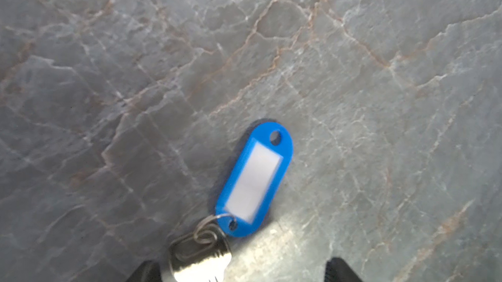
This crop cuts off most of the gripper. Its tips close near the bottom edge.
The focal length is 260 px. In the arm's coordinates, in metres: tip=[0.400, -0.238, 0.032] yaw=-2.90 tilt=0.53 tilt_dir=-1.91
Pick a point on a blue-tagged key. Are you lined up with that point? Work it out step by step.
Blue-tagged key: pixel (265, 158)
Where the gripper would land: (225, 259)
Offset right in the image: about 0.017 m
Offset up in the image: about 0.039 m
Image right, in the arm's axes = (cos(yaw), sin(yaw)) = (cos(-2.90), sin(-2.90)) = (-0.971, -0.239)
Image up, in the arm's axes = (-sin(yaw), cos(yaw)) = (0.239, -0.971)
Move = offset right * image right + offset up * image up = 0.017 * (-0.971, -0.239) + 0.039 * (0.239, -0.971) = (-0.007, -0.042) m
Target = tip + move = (0.400, -0.238) + (-0.007, -0.042) = (0.393, -0.280) m
Length of the move = sqrt((-0.007)^2 + (-0.042)^2) = 0.043 m
Lined up (within 0.02 m)? 0.043 >= 0.02, so no
